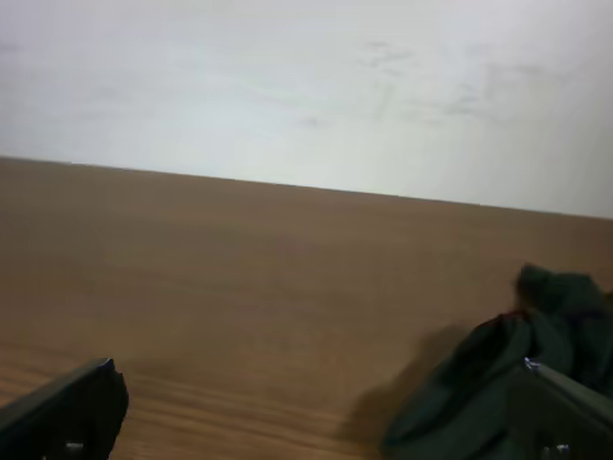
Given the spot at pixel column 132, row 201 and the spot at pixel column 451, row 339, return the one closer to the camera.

the spot at pixel column 451, row 339

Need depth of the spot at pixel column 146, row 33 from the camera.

565mm

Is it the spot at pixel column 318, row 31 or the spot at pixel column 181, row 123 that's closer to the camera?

the spot at pixel column 318, row 31

